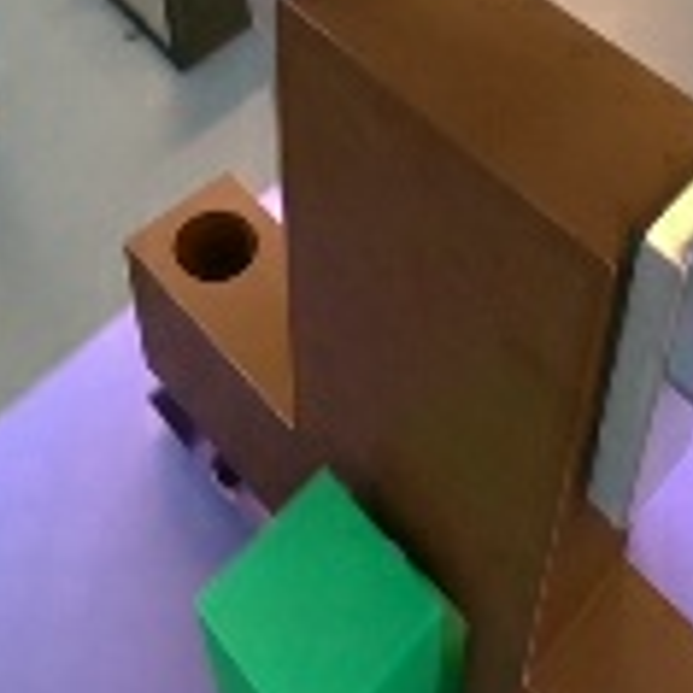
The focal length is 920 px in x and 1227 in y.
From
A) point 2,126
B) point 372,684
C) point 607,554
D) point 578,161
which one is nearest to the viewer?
point 578,161

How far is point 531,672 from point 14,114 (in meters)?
0.312

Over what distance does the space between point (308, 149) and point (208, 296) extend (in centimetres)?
7.0

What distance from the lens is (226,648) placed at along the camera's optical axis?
5.90 inches

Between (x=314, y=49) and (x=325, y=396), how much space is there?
0.054m

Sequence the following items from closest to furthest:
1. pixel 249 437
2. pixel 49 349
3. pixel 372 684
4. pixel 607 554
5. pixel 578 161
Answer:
pixel 578 161
pixel 372 684
pixel 607 554
pixel 249 437
pixel 49 349

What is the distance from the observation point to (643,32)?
412 mm

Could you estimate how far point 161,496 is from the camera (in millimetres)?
231

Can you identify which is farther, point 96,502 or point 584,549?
point 96,502

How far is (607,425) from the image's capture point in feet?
0.419

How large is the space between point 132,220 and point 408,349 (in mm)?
234

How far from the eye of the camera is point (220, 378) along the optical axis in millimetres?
212

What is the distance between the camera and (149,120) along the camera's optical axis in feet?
1.284

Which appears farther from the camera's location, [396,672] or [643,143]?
[396,672]

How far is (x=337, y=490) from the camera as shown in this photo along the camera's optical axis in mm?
166

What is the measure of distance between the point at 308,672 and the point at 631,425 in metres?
0.060

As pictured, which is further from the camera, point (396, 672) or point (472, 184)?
point (396, 672)

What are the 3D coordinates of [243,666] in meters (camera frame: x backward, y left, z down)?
(-0.148, 0.017, 0.039)

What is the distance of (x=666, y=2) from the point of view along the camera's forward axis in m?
0.422

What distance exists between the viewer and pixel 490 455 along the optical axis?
0.142 meters

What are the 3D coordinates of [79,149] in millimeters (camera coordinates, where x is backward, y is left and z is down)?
(-383, 106, -58)

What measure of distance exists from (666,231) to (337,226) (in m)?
0.059

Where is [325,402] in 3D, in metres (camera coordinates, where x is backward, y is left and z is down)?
(-0.177, 0.004, 0.008)
